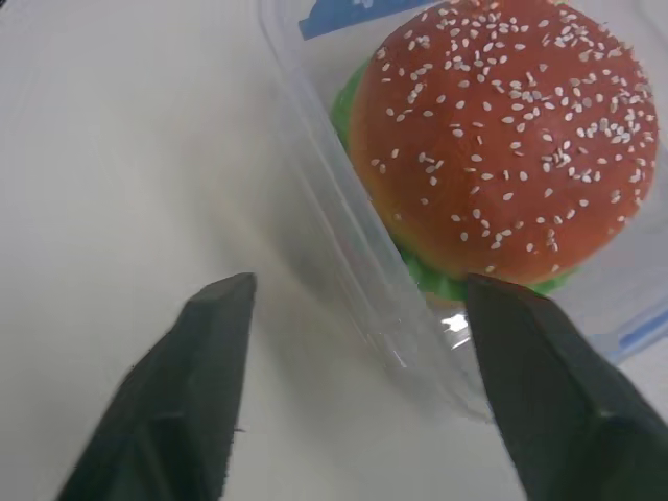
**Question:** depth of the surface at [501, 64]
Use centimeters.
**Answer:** 11.7 cm

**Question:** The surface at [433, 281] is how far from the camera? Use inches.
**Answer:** 5.4 in

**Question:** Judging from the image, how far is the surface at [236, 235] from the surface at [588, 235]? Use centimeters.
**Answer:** 11.9 cm

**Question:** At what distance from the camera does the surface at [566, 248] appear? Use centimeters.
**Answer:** 11.4 cm

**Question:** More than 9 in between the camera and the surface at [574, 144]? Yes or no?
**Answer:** no

